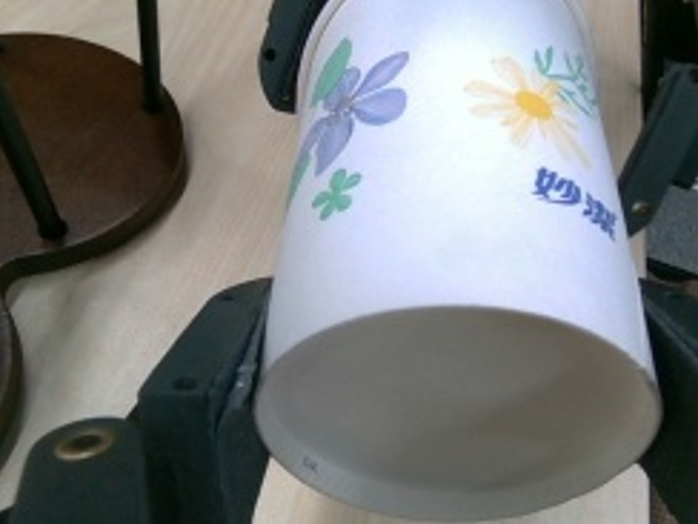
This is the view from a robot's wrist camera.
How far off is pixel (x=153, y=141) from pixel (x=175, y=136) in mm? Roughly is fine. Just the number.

9

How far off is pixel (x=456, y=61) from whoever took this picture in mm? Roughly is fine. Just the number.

83

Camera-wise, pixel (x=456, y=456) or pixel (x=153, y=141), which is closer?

pixel (x=456, y=456)

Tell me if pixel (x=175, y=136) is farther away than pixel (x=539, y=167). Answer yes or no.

yes

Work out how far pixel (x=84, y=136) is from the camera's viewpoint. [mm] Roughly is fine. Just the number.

225

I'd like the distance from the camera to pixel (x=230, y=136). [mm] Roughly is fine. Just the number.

252

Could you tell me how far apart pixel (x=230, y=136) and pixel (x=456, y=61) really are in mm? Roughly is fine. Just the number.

181

